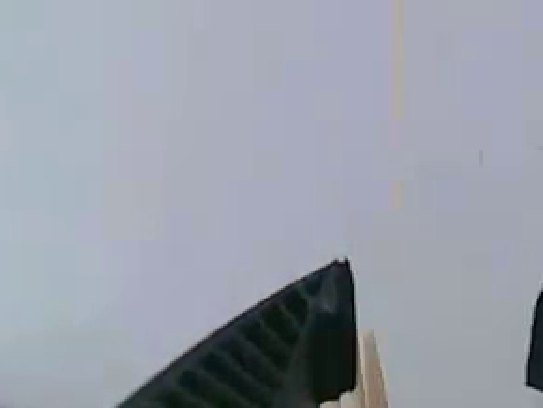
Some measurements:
How much deeper does pixel x=163, y=191 sit in the image than pixel x=487, y=55 (cm)? It's 12.8 cm farther away.
How far is pixel x=113, y=111 from me, looking through this camera (cm)? Its depth is about 43.6 cm.
Could you check if pixel x=212, y=285 is closer to the camera than 100 cm? (Y/N) Y
distance camera pixel x=30, y=199
In cm, please. It's 50.2 cm away.
Could you estimate how far pixel x=255, y=4 is from the camera (cm)? That's 36.3 cm.
Depth to pixel x=356, y=90, please. In cm, please. Looks like 36.1 cm.
Estimate how far pixel x=113, y=111 lies from pixel x=255, y=4 in the physical scene. In cm, please. Just about 10.9 cm.
